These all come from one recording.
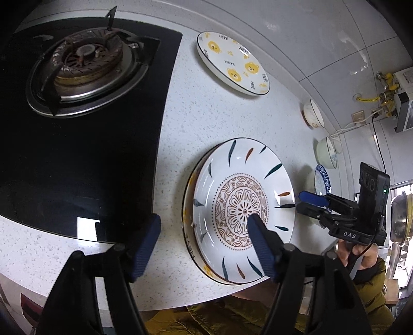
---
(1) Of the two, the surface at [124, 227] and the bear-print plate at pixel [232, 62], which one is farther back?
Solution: The bear-print plate at pixel [232, 62].
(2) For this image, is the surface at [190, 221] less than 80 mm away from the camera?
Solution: No.
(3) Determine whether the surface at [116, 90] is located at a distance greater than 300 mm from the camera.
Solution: No.
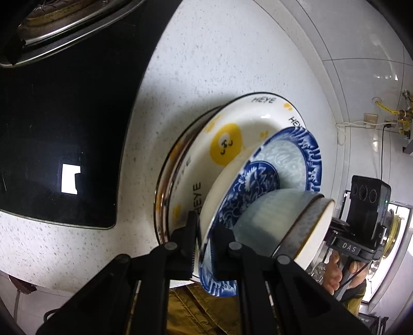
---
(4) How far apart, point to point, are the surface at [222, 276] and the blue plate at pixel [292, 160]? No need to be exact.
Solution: 137 mm.
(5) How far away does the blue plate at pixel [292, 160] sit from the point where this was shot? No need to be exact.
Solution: 151 mm.
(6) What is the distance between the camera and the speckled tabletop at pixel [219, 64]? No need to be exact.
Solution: 155 mm.
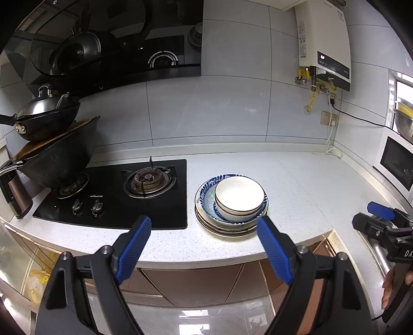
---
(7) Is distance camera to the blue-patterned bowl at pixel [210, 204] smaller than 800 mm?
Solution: Yes.
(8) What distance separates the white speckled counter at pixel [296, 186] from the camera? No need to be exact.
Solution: 545 mm.
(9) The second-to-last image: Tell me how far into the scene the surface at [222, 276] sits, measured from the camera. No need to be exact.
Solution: 65 mm.
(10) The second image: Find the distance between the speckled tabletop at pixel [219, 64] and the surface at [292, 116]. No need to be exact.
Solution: 102 mm.
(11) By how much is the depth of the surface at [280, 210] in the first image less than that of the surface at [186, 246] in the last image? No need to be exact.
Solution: 100 mm.
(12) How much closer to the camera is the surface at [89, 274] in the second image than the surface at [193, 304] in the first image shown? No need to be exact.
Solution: 63 mm.
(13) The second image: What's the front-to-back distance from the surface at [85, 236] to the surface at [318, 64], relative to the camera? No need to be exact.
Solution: 215 mm.
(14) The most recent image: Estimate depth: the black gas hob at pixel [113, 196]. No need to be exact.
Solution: 498 mm.
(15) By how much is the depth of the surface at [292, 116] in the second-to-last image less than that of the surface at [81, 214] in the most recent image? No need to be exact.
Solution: 257 mm.
